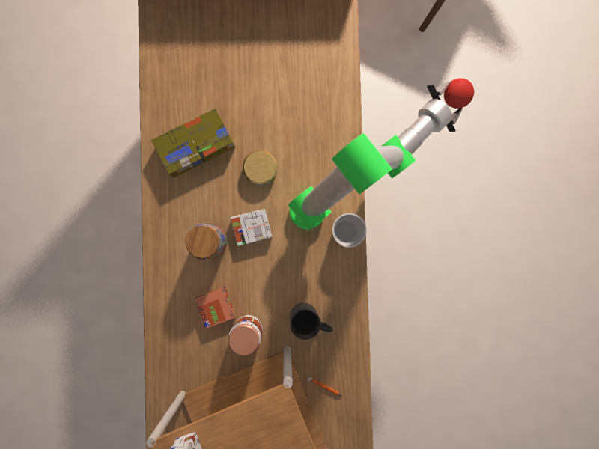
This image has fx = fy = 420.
how far apart the jar @ column 245, row 335 and the spot at pixel column 537, row 420
1542 millimetres

Range to the cup @ column 349, row 230?
1085 millimetres

In this photo, does the jar @ column 245, row 335 lie less than 430 millimetres from the point the shot was taken from? Return a boolean.
false

Give the range difference of the spot at pixel column 537, row 420 relative to the spot at pixel column 420, row 134.
840 millimetres

which one is more distant the can @ column 260, row 168 or the spot at pixel column 376, row 269
the spot at pixel column 376, row 269

Distance of the box @ column 215, row 307 from the lens?
1044 millimetres

closest to cam between the spot at pixel column 185, row 134 and the spot at pixel column 40, row 336?
the spot at pixel column 185, row 134

